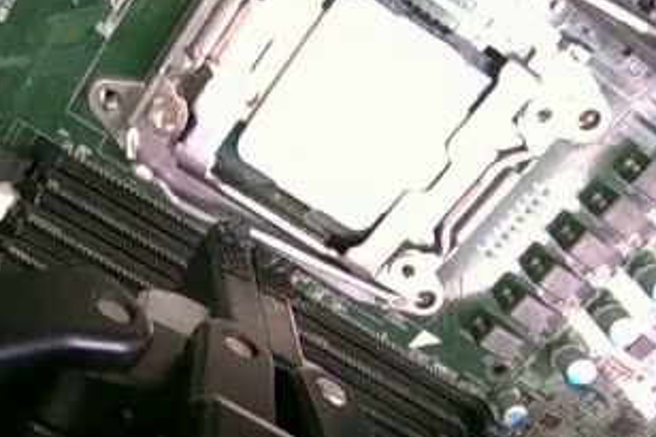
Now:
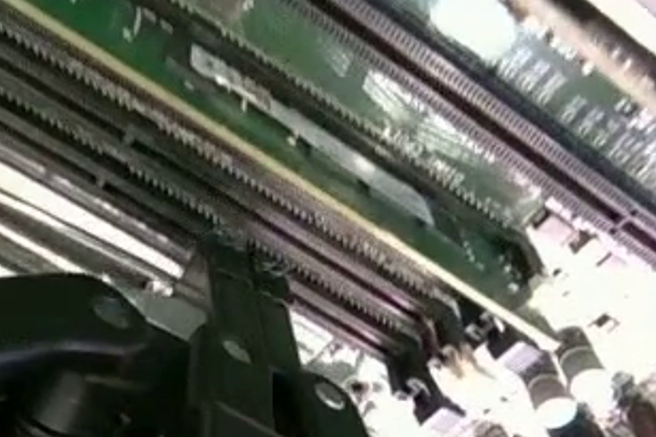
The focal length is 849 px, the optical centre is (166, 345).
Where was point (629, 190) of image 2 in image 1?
out of view
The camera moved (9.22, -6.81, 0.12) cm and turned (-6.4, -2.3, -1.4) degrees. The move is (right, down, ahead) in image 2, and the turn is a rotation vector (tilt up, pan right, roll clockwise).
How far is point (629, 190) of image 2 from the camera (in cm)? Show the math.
Match in image 1: out of view, so can't triangulate
Depth by eye ≈ 14.4 cm
